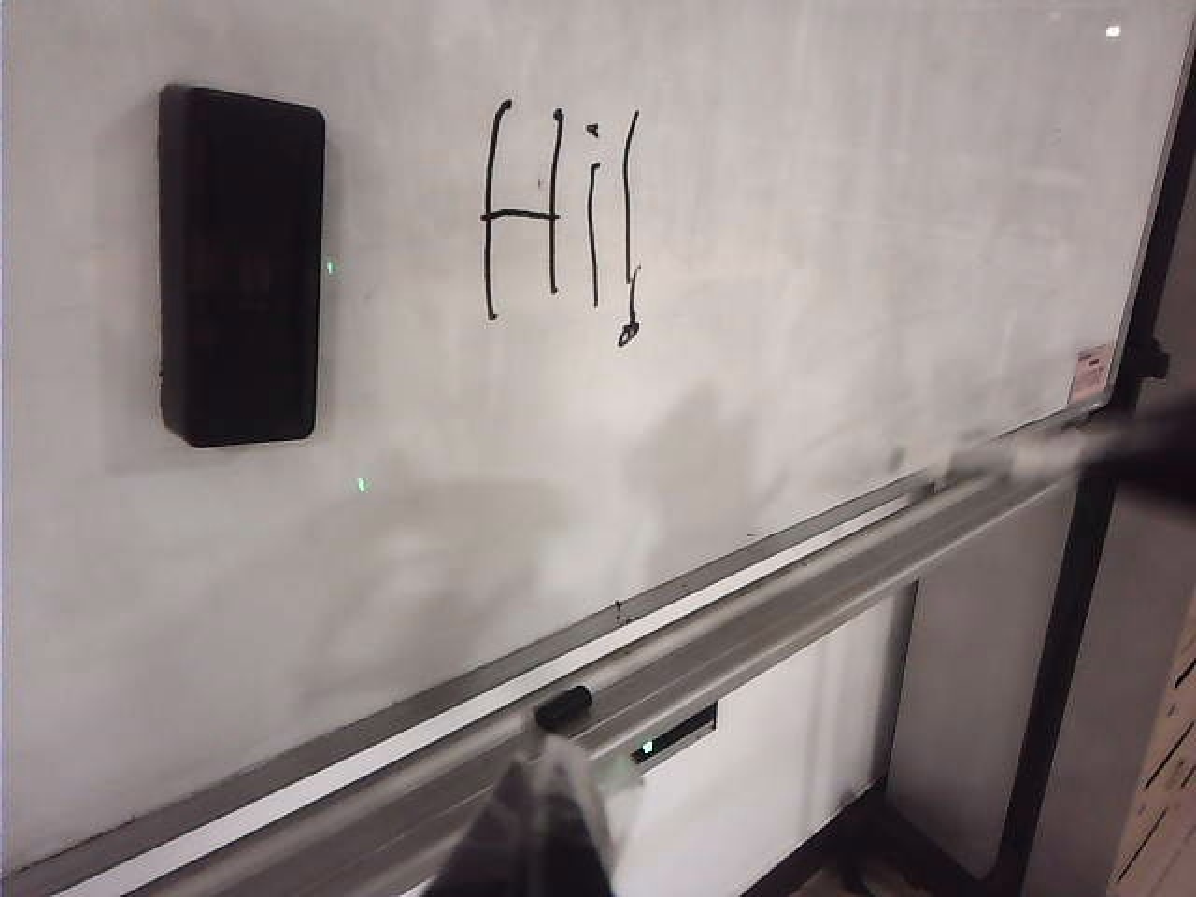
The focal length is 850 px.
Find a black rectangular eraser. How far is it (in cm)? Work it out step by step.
Location: (240, 268)
Edges: (242, 94), (242, 445)
Size in the image = 445 - 94 = 351 px
True size ≈ 12.5 cm
Distance = focal length · true size / size in the image = 850 · 12.5 / 351 = 30.3 cm
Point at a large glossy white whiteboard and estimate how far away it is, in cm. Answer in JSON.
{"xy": [785, 245], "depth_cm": 54.5}
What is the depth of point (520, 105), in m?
0.385
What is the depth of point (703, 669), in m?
0.547
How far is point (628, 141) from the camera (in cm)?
43.3
